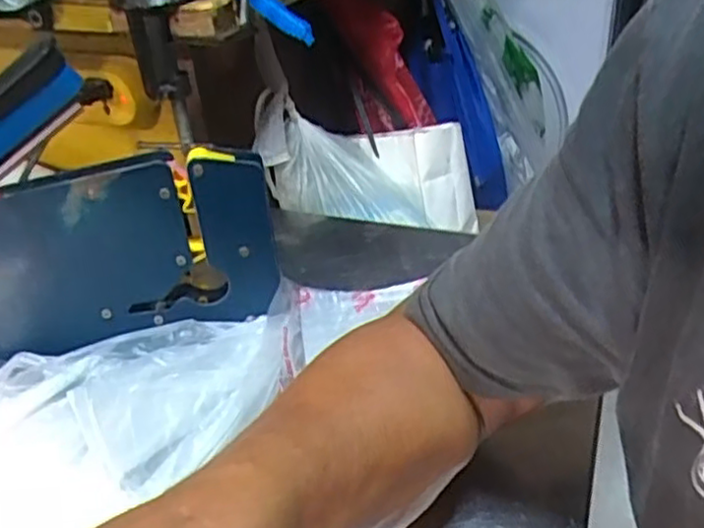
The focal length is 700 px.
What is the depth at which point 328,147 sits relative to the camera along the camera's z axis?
0.671 metres

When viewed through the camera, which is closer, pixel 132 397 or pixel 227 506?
pixel 227 506

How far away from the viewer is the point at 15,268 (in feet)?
1.393

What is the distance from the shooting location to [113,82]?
605mm

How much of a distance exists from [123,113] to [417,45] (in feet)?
1.795

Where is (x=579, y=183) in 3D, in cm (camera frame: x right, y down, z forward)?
(8.4, -3.0, 25.5)

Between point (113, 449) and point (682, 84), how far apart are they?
0.315m

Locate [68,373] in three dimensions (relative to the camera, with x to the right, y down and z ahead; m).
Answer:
(-0.163, 0.063, 0.407)

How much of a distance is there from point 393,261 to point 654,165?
34.1 centimetres

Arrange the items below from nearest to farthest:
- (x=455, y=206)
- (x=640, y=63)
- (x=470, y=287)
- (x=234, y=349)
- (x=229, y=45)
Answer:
(x=640, y=63), (x=470, y=287), (x=234, y=349), (x=229, y=45), (x=455, y=206)

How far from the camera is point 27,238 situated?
0.413 meters

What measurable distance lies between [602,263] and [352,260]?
33.0cm

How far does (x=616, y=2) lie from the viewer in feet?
4.007

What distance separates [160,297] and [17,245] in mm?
87

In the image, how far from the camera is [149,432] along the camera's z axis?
1.265ft

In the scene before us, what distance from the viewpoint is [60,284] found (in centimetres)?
43.2

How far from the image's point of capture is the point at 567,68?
46.35 inches

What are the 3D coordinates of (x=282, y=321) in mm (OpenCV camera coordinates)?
(-46, 38, 458)

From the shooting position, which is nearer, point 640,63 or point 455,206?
point 640,63

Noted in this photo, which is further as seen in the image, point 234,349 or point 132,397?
point 234,349

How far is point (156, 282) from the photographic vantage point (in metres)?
0.439

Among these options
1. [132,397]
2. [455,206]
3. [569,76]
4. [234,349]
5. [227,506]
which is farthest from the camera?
[569,76]

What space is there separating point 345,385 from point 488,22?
0.860 metres
